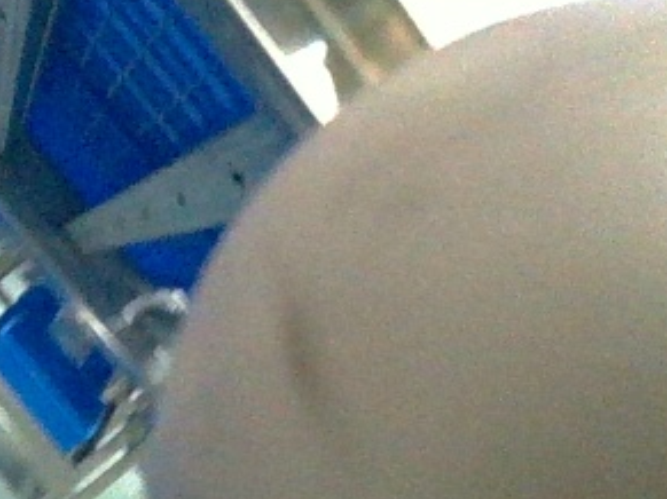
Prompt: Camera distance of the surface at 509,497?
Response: about 0.057 m

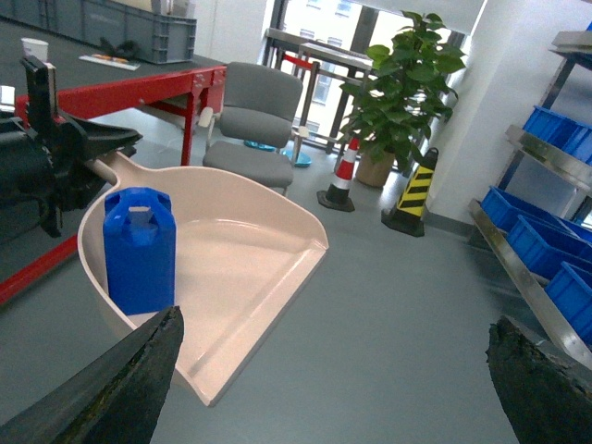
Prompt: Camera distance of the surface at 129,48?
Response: about 1.777 m

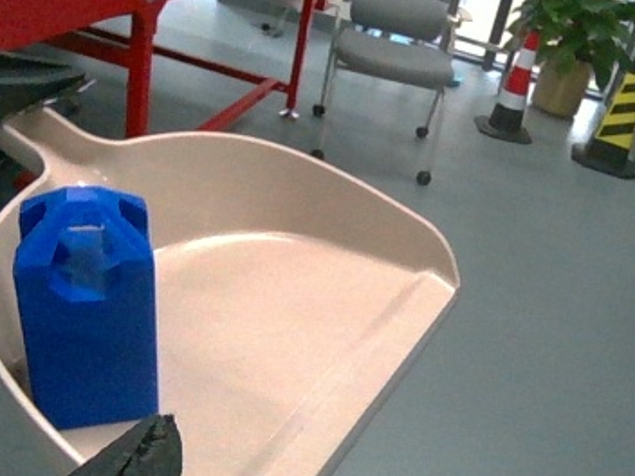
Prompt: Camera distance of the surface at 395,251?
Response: about 0.406 m

